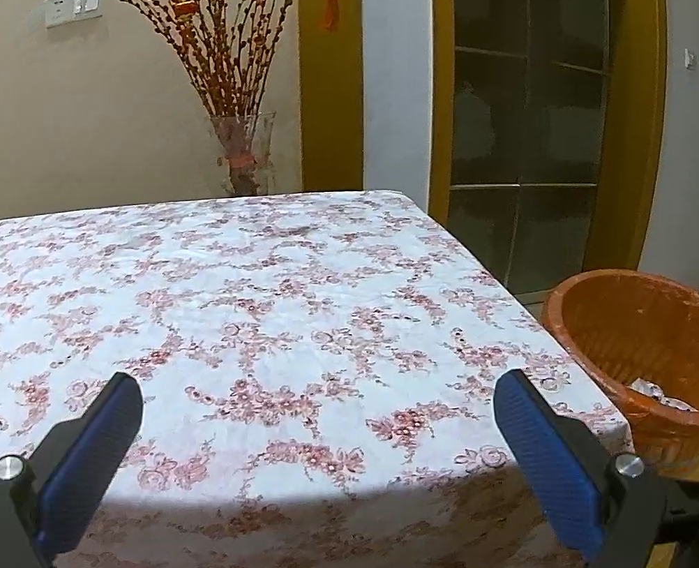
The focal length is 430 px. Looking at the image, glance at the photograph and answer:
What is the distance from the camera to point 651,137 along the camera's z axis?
1291mm

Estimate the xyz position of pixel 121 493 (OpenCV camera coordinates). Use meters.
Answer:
(-0.125, 0.120, 0.195)

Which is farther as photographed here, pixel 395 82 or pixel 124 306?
pixel 395 82

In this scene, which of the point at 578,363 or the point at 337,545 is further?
the point at 578,363

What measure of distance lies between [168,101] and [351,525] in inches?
41.36

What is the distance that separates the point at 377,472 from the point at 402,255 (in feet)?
1.009

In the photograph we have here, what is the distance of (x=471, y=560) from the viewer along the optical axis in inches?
11.14

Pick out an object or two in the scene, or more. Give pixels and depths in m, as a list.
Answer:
- floral cloth (183, 306): 0.379 m

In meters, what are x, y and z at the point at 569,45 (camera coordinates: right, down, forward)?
(0.901, -0.930, 1.359)

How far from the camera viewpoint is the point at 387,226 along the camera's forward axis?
58.6 cm

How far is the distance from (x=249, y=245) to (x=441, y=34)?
2.835 ft

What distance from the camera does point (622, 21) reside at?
49.14 inches

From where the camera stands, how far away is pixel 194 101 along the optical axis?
971 millimetres

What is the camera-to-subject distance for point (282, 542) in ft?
0.732

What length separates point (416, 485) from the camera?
0.720ft

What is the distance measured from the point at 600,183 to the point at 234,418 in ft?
6.205

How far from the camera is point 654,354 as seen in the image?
47.6cm

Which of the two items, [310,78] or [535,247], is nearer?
[310,78]
